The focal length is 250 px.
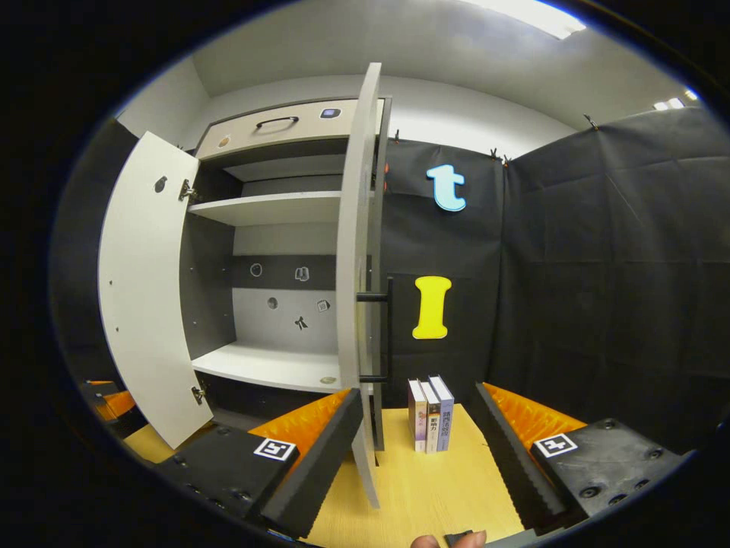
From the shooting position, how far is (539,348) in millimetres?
783

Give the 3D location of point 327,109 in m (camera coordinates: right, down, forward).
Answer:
(-0.120, -0.460, 0.474)

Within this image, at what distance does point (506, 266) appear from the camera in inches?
40.91

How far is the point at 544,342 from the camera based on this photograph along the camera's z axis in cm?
76.2

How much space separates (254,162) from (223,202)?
0.601 feet

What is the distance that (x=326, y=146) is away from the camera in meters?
0.528

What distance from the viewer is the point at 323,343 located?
0.779 metres

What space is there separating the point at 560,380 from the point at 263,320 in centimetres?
115.3

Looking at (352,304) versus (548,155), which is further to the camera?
(548,155)

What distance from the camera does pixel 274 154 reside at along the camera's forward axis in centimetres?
54.8

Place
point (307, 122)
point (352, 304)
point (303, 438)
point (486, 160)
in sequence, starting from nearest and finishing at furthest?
1. point (303, 438)
2. point (352, 304)
3. point (307, 122)
4. point (486, 160)

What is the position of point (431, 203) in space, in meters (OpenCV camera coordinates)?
(0.302, -0.379, 1.072)

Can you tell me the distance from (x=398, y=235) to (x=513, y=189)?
677mm

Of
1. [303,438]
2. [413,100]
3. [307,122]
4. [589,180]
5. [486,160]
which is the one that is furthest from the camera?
[413,100]

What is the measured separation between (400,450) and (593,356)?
0.756 metres

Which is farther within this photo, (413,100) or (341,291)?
(413,100)

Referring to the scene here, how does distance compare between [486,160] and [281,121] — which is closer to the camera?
[281,121]

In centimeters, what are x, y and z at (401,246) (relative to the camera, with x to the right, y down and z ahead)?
(15.8, -13.6, 106.6)

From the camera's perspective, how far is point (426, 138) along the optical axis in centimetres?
116.3

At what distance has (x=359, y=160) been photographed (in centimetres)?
20.5

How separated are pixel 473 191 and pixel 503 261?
43.7 centimetres

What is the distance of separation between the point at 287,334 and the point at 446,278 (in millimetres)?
736

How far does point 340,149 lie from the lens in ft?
1.797
